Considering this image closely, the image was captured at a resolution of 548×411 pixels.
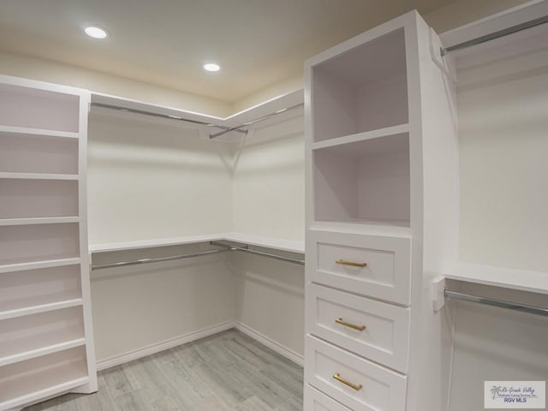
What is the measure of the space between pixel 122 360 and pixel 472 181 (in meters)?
2.90

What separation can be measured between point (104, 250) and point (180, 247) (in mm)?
756

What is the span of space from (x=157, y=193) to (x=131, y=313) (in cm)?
107

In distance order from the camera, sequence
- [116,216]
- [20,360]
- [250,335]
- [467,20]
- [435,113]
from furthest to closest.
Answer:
1. [250,335]
2. [116,216]
3. [20,360]
4. [467,20]
5. [435,113]

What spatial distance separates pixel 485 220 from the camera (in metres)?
1.45

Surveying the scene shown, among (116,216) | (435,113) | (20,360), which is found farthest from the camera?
(116,216)

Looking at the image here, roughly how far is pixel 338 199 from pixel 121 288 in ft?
6.61

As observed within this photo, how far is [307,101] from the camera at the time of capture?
1557 millimetres

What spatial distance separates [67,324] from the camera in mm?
2186

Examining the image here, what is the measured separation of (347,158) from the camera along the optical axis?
5.79ft

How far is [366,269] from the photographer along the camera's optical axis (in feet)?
4.34

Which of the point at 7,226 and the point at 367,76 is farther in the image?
the point at 7,226

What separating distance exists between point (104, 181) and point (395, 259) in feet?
7.50

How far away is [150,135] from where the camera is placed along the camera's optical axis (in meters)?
2.67

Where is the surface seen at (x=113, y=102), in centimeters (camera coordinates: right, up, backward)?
(-118, 76, -220)

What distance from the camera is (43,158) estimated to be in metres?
2.07

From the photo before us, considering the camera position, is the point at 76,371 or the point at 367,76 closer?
the point at 367,76

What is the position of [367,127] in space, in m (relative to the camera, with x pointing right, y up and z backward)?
(0.55, 0.46, -1.77)

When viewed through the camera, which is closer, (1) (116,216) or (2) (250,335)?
(1) (116,216)

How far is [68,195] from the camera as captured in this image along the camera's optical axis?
7.05 ft

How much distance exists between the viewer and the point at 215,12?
1.65 metres

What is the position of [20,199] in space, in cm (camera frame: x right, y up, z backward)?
(-169, 4, -199)

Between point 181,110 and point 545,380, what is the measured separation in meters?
2.91
